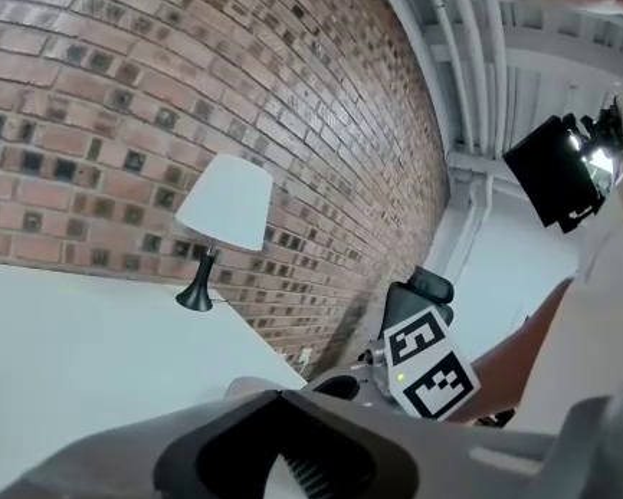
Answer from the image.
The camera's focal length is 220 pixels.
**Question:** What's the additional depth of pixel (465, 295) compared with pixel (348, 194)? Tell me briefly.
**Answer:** I'd say 111.7 cm.

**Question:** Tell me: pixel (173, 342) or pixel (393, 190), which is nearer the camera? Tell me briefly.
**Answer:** Pixel (173, 342).

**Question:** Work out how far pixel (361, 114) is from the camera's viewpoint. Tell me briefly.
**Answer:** Its depth is about 89.4 cm.

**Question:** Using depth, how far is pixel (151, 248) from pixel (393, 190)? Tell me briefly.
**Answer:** ~129.4 cm

